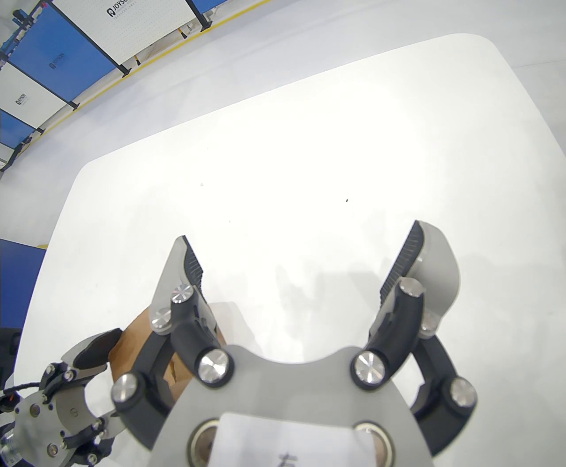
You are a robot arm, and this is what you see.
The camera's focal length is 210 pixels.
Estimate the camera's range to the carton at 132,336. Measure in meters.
About 0.199 meters.

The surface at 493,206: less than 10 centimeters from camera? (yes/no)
No.

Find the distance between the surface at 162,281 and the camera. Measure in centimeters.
About 8.7 centimeters.

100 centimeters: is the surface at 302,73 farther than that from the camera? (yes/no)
Yes.

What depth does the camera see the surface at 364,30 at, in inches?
About 54.5 inches.

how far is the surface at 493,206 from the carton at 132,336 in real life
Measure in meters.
About 0.382 meters.

